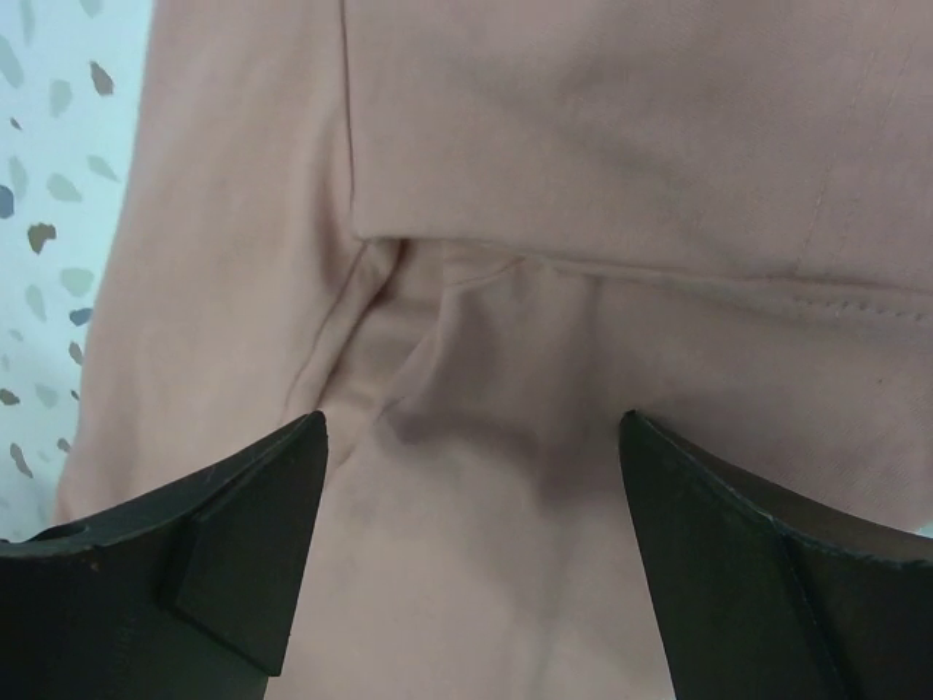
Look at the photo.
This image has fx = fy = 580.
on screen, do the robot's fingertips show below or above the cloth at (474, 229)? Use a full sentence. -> In the shot, the robot's fingertips are below the cloth at (474, 229).
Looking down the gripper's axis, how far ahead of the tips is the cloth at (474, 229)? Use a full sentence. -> The forward offset of the cloth at (474, 229) from the gripper's fingertips along the gripper's pointing direction is 3.8 cm.
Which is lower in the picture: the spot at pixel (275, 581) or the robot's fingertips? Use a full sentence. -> The spot at pixel (275, 581) is lower in the picture.
